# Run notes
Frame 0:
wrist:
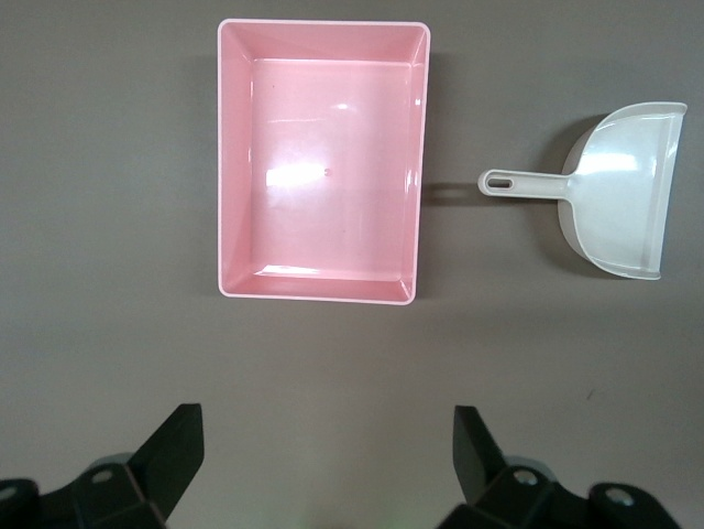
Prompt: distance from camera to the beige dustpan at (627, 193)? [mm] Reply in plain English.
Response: From where the picture was taken, the beige dustpan at (627, 193) is about 585 millimeters away.

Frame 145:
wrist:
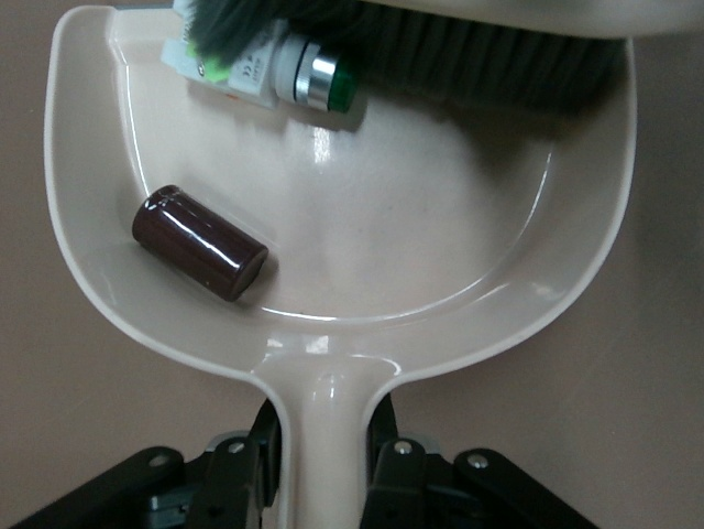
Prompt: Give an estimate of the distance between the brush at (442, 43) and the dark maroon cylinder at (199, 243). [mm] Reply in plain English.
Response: From the brush at (442, 43) to the dark maroon cylinder at (199, 243) it is 129 millimeters.

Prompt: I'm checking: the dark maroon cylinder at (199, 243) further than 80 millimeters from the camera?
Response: Yes

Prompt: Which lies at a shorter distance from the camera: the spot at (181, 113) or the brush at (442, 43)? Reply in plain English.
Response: Of the brush at (442, 43) and the spot at (181, 113), the one nearer the lens is the brush at (442, 43).

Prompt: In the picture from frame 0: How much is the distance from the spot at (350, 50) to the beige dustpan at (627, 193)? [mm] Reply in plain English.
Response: The vector from the spot at (350, 50) to the beige dustpan at (627, 193) has a length of 423 millimeters.

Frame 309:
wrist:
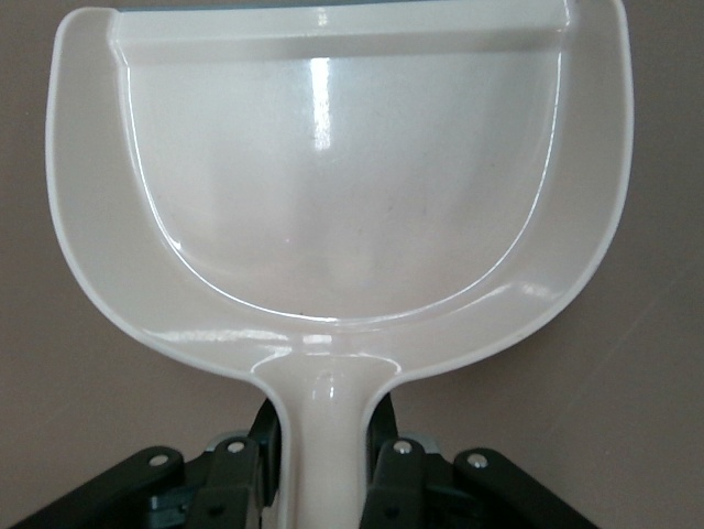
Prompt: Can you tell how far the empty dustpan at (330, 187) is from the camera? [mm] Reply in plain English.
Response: Relative to the camera, the empty dustpan at (330, 187) sits at a depth of 199 millimeters.

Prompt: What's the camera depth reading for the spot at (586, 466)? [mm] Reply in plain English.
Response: The distance from the camera to the spot at (586, 466) is 198 millimeters.

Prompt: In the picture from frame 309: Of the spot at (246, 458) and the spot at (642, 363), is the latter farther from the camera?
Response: Yes

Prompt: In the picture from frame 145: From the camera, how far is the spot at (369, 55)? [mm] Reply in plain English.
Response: The spot at (369, 55) sits 184 millimeters from the camera.

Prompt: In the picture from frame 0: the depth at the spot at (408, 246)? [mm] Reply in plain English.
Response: The range from the camera to the spot at (408, 246) is 561 millimeters.

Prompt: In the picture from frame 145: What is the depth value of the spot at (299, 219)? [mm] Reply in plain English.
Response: The estimated depth of the spot at (299, 219) from the camera is 201 millimeters.

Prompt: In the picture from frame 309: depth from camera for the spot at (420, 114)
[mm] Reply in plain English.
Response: The spot at (420, 114) has a depth from the camera of 197 millimeters.

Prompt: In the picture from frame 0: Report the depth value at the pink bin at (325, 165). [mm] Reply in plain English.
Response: The depth at the pink bin at (325, 165) is 596 millimeters.

